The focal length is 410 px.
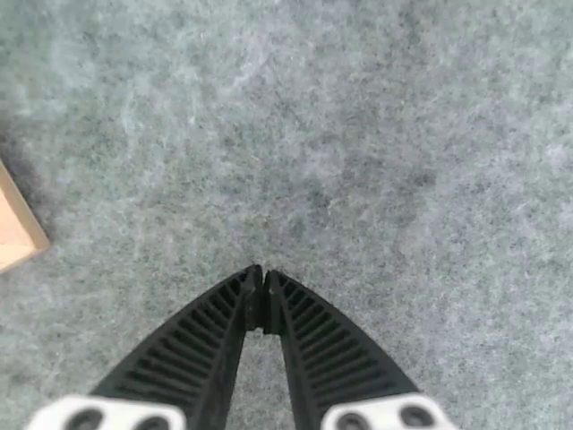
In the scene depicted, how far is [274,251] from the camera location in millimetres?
142

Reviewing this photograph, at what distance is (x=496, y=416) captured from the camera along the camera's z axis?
153 mm

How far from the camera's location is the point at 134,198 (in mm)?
135

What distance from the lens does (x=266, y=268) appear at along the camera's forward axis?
0.14 metres

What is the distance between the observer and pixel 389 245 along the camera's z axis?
0.479 ft

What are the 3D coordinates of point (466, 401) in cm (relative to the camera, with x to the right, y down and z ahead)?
(6.8, 7.1, 15.2)

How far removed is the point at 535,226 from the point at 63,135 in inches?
6.65

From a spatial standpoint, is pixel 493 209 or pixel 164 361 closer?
pixel 164 361

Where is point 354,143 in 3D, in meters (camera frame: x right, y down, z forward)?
(0.025, -0.023, 0.143)

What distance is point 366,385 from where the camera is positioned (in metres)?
0.08

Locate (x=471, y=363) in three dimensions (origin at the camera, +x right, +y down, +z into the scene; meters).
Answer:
(0.070, 0.056, 0.151)

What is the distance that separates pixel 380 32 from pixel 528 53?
0.185ft

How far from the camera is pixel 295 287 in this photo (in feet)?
0.39

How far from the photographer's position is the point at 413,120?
145mm

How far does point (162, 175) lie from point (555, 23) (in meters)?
0.15

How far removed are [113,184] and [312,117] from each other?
7.0cm

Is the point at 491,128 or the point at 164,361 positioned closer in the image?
the point at 164,361

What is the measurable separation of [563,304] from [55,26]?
204mm

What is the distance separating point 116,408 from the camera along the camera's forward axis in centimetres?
7.4

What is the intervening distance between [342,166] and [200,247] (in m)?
0.06
